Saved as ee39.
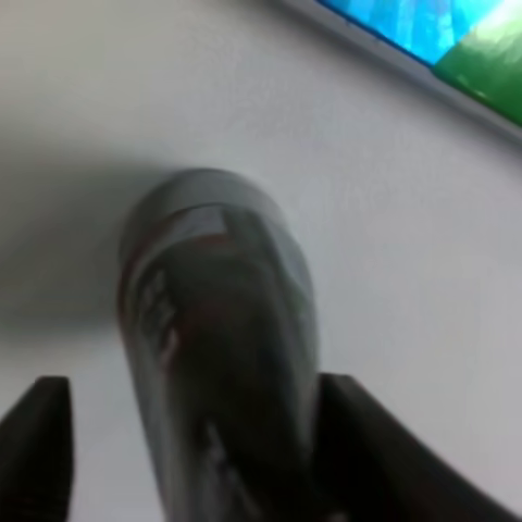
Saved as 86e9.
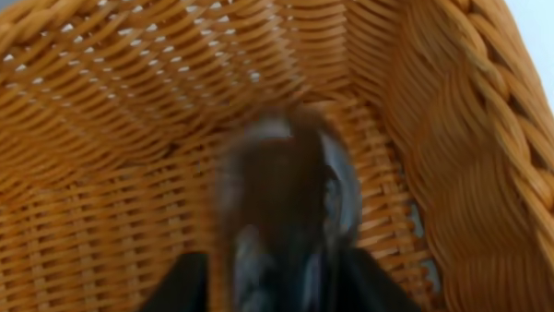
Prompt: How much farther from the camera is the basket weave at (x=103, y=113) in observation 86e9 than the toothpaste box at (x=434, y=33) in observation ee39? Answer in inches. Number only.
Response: 3.7

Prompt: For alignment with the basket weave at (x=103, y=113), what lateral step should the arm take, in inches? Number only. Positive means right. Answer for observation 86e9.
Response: -2.3

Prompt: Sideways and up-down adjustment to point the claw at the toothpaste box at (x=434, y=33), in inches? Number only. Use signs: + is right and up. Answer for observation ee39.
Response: (1.8, 2.6)

